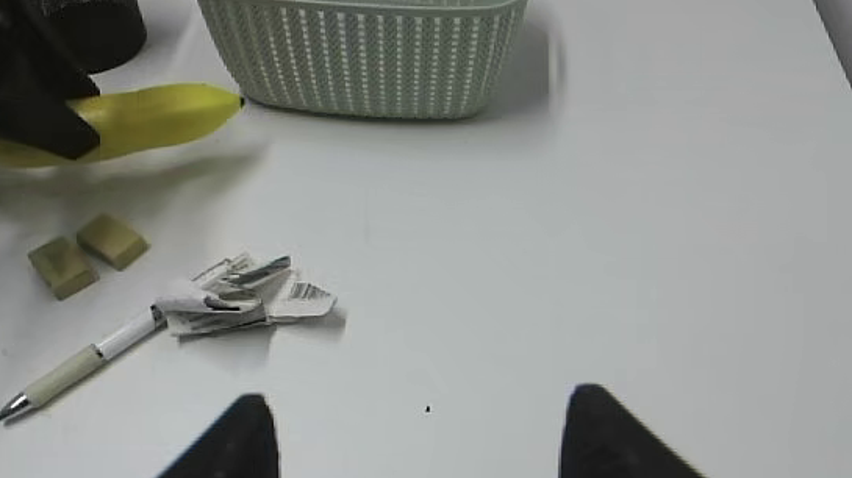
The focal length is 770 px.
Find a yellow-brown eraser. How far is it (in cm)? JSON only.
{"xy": [105, 236], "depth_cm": 43.2}
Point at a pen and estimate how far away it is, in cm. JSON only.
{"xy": [91, 358], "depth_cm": 38.7}
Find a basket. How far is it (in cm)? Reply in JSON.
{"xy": [375, 30], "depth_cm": 44.3}
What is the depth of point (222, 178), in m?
0.477
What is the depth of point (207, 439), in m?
0.100
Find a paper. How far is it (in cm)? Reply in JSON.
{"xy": [241, 294], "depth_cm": 41.2}
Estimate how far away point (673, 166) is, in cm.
48.7
